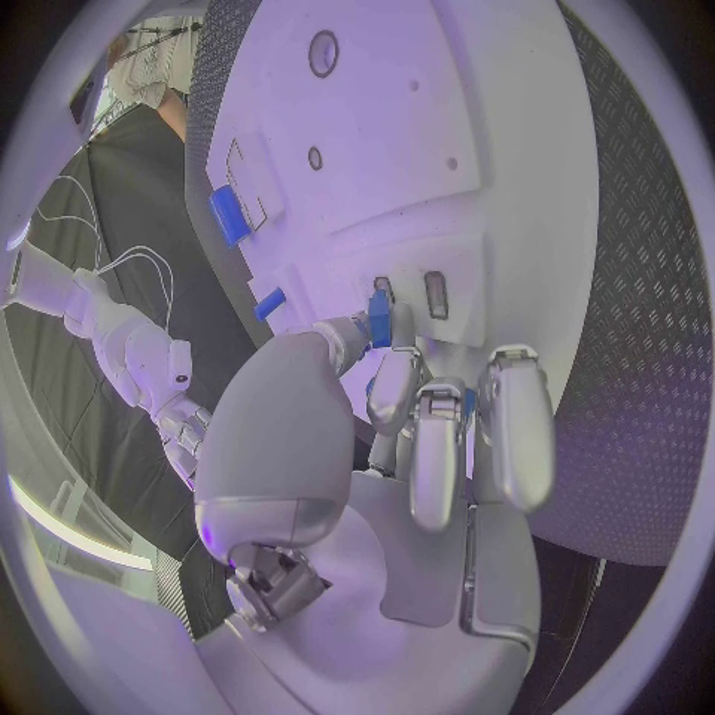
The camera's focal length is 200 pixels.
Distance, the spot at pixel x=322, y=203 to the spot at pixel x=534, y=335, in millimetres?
approximately 137mm
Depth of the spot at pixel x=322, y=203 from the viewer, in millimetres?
approximately 114mm
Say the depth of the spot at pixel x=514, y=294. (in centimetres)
approximately 7.7cm
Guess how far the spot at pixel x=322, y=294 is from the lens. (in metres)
approximately 0.186m
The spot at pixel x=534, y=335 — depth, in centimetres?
approximately 7.9cm
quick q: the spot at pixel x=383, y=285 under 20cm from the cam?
yes
